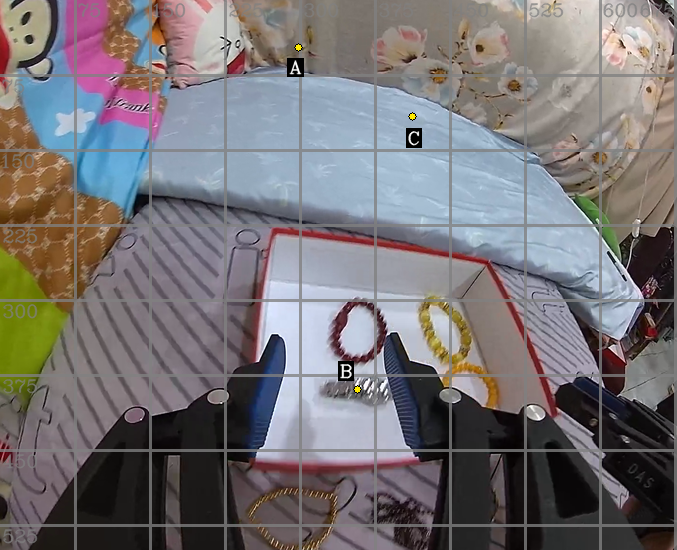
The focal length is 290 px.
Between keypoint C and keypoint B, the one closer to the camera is keypoint B.
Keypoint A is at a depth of 77.1 centimeters.
